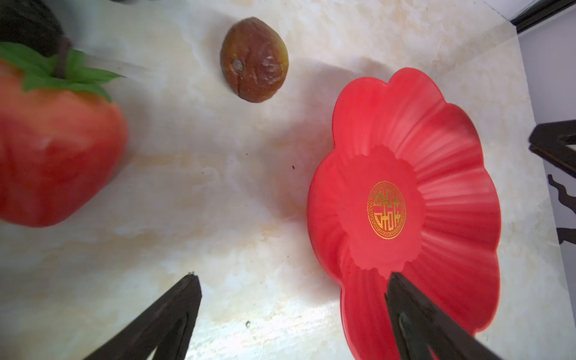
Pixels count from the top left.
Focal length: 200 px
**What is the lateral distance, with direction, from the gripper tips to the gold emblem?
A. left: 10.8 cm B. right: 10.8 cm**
B.

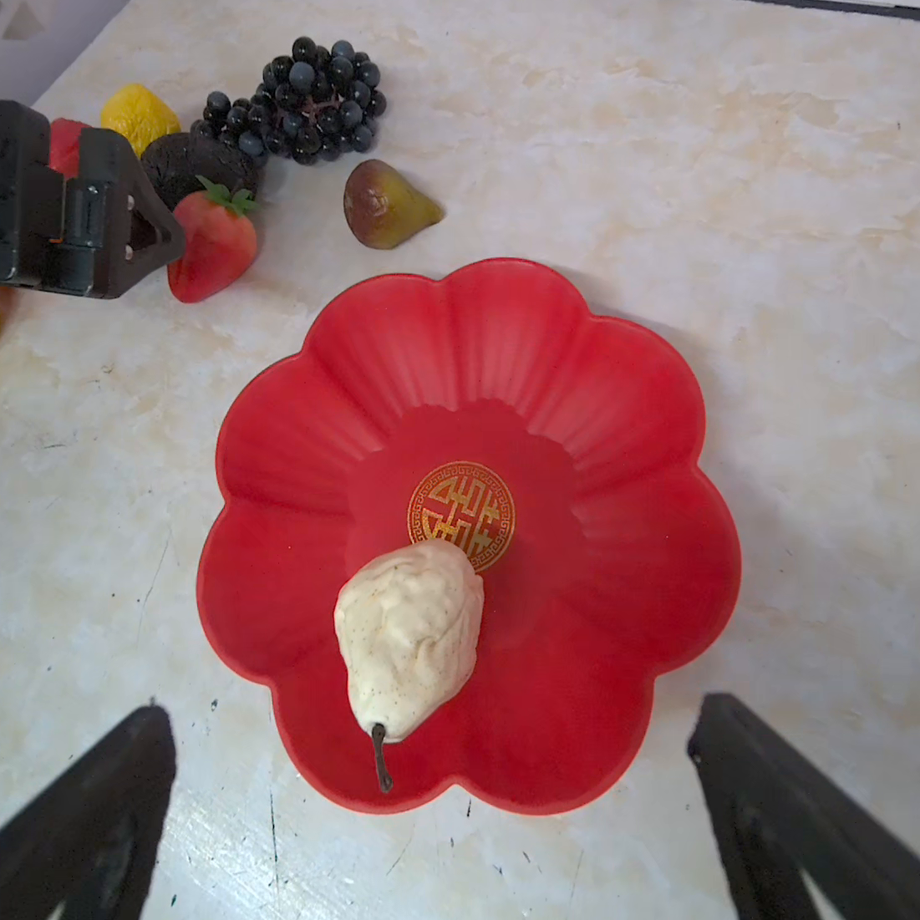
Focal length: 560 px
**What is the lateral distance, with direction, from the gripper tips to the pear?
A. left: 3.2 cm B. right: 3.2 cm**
A.

